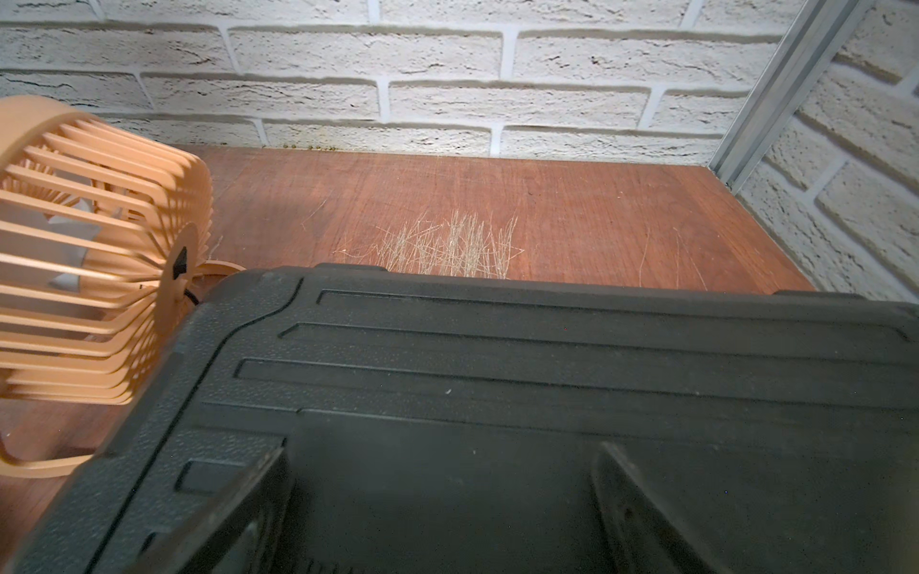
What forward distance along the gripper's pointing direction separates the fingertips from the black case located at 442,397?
Approx. 2.5 cm

